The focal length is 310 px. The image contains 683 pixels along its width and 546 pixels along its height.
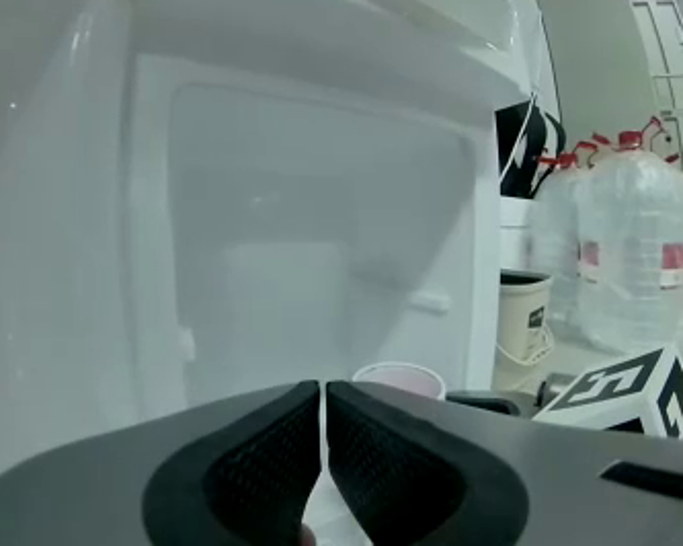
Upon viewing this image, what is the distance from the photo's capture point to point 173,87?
4.57 inches

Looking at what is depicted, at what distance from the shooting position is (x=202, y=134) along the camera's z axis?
9.53 inches

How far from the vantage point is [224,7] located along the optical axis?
103mm

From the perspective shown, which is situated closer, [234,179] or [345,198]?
[234,179]

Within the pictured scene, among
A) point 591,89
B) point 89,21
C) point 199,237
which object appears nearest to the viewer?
point 89,21

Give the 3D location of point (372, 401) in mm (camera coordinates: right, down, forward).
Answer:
(10, 40, 95)

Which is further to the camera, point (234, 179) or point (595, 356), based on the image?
point (595, 356)

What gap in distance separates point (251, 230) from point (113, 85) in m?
0.22

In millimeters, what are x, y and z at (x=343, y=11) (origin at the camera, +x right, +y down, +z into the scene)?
(3, -123, 117)

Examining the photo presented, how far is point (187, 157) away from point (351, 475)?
27.2 centimetres

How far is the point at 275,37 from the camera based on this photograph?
0.13m

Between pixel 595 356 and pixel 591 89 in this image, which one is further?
pixel 591 89

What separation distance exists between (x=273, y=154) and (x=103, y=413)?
0.26 meters

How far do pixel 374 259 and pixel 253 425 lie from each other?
0.893 ft

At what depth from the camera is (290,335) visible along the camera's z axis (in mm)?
347

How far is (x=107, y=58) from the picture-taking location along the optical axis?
8.4 centimetres

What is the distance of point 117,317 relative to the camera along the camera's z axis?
11.7cm

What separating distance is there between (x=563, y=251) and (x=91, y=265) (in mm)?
1010

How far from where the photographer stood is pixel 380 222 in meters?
0.33

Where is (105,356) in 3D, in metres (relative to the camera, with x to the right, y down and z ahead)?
(-0.100, 0.039, 0.112)

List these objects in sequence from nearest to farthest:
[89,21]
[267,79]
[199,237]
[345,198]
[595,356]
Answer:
[89,21] → [267,79] → [199,237] → [345,198] → [595,356]

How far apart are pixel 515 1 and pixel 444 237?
5.617ft

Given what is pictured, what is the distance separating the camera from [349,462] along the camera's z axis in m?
0.10
